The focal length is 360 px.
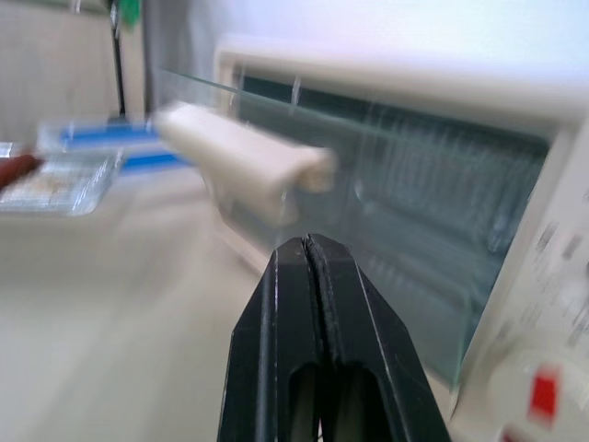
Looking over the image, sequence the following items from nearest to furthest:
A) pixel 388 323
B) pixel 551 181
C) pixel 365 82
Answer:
1. pixel 388 323
2. pixel 551 181
3. pixel 365 82

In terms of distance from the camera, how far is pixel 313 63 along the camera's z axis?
0.750 feet

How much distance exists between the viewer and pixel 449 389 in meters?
0.202

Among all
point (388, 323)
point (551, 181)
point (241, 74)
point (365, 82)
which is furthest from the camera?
point (241, 74)

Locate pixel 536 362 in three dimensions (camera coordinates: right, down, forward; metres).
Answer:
(0.108, 0.062, 0.158)

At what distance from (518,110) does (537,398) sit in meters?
0.125

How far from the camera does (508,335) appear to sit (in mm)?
168

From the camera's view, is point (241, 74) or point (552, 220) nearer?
point (552, 220)

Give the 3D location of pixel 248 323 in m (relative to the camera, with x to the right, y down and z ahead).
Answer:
(-0.007, 0.018, 0.065)

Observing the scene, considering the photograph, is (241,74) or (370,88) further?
(241,74)

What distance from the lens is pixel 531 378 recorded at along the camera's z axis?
0.524 ft

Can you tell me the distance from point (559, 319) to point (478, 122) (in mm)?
94

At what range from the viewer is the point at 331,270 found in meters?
0.072

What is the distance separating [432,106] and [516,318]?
0.109m

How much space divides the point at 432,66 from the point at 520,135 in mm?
52

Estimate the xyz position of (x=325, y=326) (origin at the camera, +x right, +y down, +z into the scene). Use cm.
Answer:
(0.6, 1.8, 6.3)

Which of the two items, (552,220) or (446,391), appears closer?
(552,220)

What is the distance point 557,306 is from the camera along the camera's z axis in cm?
14.8

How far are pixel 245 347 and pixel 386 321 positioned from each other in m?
0.025

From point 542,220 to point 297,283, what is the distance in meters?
0.130

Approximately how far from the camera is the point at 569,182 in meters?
0.138

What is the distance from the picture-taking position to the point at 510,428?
0.559ft

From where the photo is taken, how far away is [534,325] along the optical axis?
157mm
